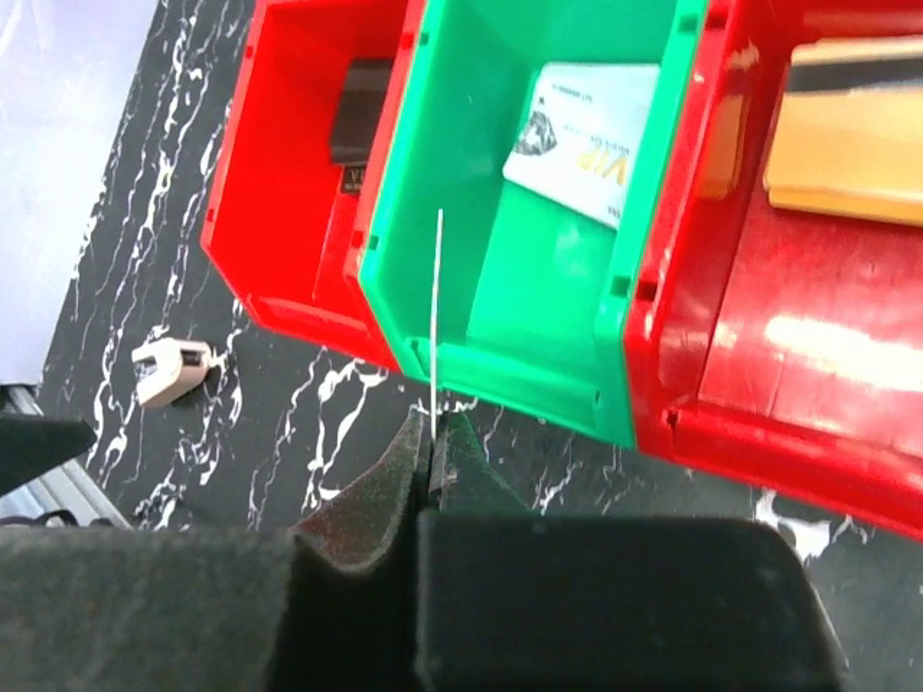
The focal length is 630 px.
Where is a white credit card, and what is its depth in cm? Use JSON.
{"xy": [571, 159], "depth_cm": 29.6}
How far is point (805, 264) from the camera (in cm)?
24.3
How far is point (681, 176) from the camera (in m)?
0.199
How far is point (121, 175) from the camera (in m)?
0.546
